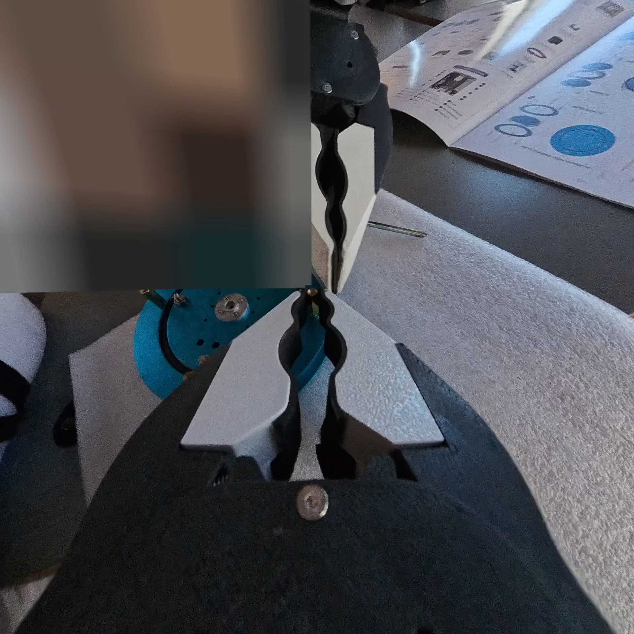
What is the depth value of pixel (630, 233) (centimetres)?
It's 16.4cm away.
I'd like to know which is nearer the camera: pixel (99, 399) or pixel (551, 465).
The closer one is pixel (551, 465).
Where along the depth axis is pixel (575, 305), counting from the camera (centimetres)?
Its depth is about 14.5cm.
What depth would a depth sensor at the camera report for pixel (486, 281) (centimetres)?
It's roughly 16.4cm from the lens.
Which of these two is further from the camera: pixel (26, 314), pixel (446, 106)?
My answer is pixel (446, 106).
